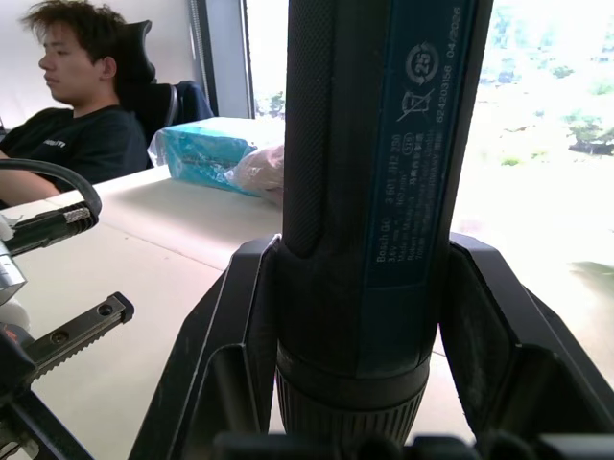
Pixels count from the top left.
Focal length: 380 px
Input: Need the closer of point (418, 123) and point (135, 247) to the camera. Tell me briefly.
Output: Point (418, 123) is closest.
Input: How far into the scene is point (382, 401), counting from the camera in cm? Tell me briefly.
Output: Looks like 7.9 centimeters.
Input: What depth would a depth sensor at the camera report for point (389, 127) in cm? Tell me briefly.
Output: Roughly 6.1 centimeters from the viewpoint.
